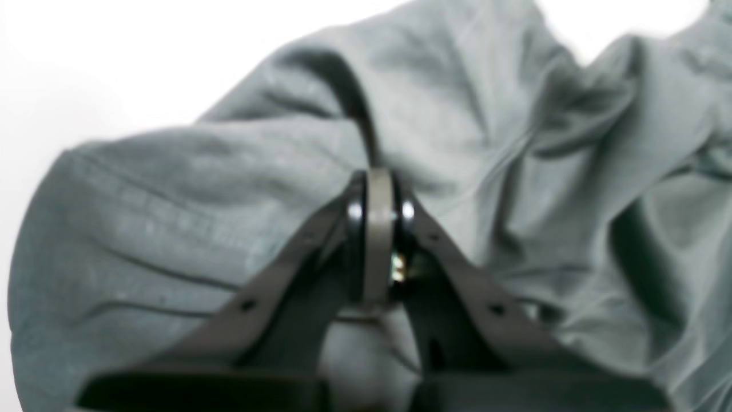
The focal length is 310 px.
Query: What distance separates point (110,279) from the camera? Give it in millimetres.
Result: 127 mm
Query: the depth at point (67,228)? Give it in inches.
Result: 4.9 in
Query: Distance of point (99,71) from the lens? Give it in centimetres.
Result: 12.8 cm
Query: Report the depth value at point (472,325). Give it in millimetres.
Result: 61 mm
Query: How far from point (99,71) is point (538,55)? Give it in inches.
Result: 7.9 in
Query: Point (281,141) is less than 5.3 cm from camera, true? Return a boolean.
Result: false
